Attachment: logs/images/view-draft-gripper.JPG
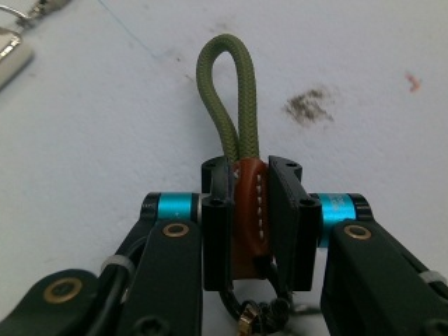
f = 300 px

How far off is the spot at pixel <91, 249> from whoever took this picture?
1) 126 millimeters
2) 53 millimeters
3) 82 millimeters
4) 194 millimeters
1
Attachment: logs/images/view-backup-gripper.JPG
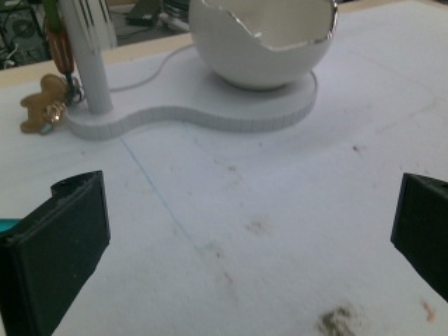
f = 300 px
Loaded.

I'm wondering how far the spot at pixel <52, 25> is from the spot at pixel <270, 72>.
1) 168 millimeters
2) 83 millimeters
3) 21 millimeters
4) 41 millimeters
1
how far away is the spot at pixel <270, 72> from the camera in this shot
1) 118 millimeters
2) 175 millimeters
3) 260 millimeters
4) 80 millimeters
3
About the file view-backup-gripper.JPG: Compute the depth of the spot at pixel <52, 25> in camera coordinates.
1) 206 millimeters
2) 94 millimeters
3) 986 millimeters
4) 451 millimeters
1
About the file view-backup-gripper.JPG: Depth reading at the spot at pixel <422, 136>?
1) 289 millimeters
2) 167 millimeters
1
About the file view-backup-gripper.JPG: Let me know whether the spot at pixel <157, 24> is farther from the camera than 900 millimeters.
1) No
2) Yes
2
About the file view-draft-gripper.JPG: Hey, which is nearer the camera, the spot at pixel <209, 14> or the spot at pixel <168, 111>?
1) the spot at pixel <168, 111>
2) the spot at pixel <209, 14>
1
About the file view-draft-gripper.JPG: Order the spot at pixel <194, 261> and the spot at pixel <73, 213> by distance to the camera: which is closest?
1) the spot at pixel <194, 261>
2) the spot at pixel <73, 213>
1
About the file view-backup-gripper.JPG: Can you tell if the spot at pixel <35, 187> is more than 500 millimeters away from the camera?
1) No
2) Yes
1
